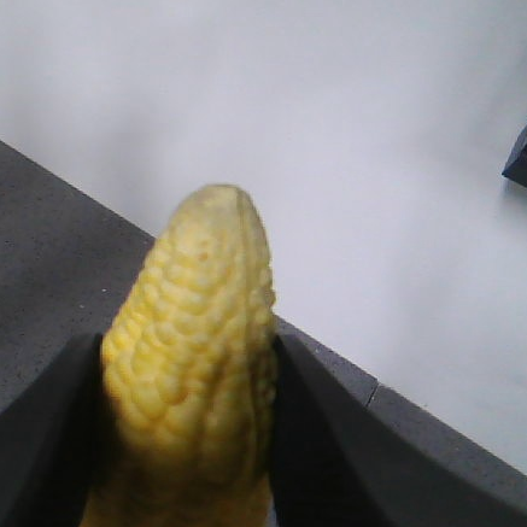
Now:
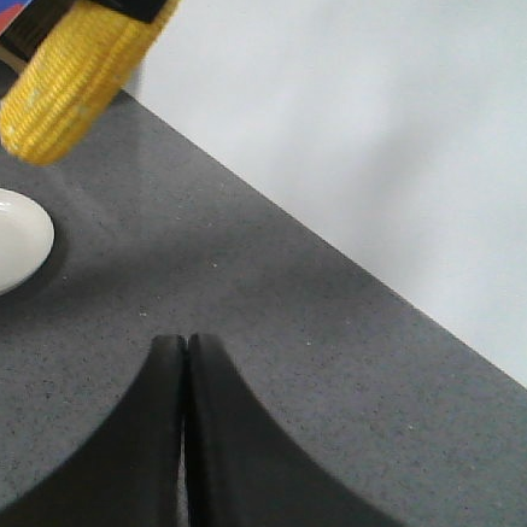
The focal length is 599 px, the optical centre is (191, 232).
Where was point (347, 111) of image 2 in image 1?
[63, 46]
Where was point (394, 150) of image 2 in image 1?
[116, 88]
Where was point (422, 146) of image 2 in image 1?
[139, 83]
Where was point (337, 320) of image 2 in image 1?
[85, 274]
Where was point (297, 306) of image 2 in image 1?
[42, 268]
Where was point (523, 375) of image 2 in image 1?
hidden
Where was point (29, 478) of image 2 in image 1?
out of view
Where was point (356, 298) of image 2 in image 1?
[105, 245]
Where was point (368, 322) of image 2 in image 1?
[117, 270]
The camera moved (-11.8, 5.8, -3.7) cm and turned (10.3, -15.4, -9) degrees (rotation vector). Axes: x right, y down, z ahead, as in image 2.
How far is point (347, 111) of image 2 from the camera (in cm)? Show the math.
Match in image 1: (63, 46)
Lens distortion: small
With the camera's turn undone = (63, 46) rotated by (-10.3, 15.4, 9) degrees = (248, 157)
Shift in x = 248 - 347 = -99 px
Pixels from centre = 248 - 191 = 57 px
Depth = (focal length * move right - pixels from centre * move ahead) / shift = (599 * (-11.8) - 57 * (-3.7)) / (-99) = (-7068.2 - (-210.9)) / (-99) = -6857.3 / (-99) = 69.3 cm
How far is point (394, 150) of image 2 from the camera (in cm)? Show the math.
Match in image 1: (116, 88)
Lens distortion: small
With the camera's turn undone = (116, 88) rotated by (-10.3, 15.4, 9) degrees = (292, 201)
Shift in x = 292 - 394 = -102 px
Pixels from centre = 292 - 191 = 101 px
Depth = (focal length * move right - pixels from centre * move ahead) / shift = (599 * (-11.8) - 101 * (-3.7)) / (-102) = (-7068.2 - (-373.7)) / (-102) = -6694.5 / (-102) = 65.6 cm
